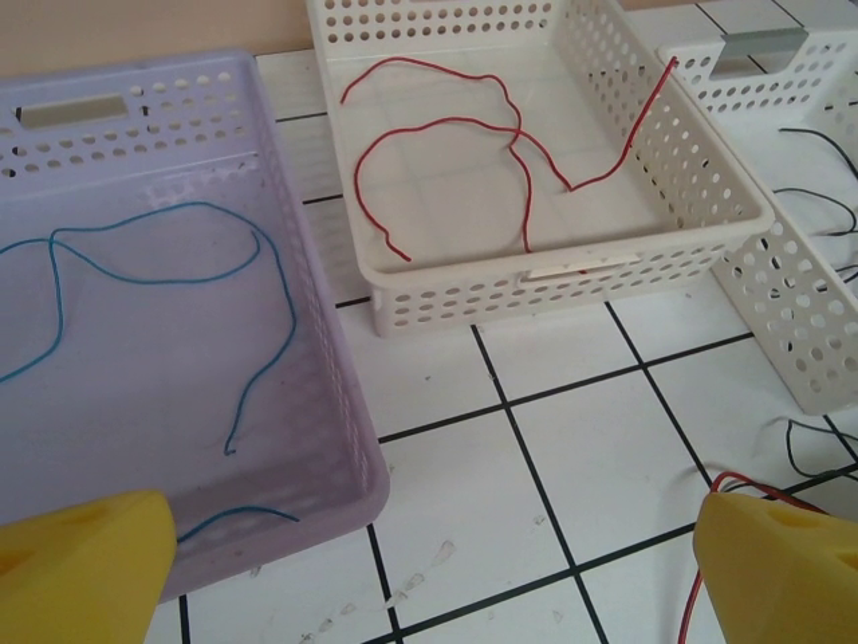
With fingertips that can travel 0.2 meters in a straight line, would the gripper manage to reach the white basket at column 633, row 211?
No
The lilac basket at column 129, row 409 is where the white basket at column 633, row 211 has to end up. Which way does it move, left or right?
Left
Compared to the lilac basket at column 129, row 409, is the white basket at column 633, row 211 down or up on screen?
Up
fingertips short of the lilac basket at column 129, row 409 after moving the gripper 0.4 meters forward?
No
